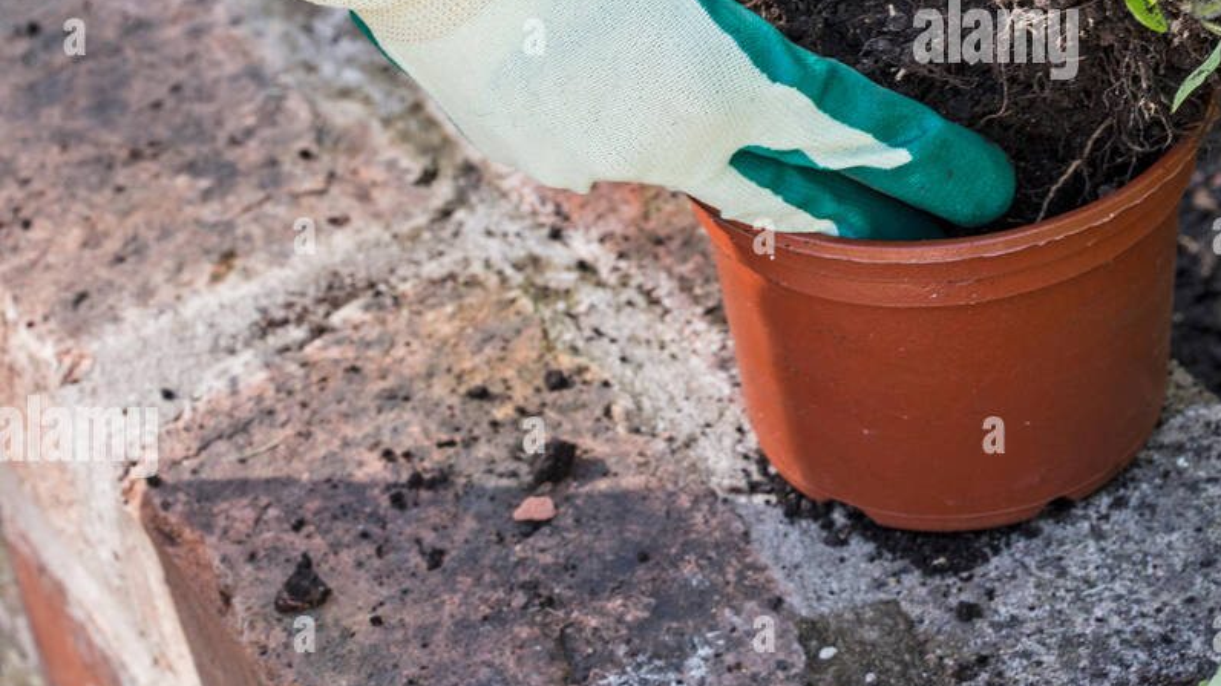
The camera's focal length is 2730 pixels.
Please, the length of the pot rim in millimetres? Roughly is fine. Just the number.
=> 127
Tell me how far into the scene the terracotta-colored pot at (958, 354) sits, measured from the camera. (Unit: millimetres) Roughly is fine. Just the number.
=> 732
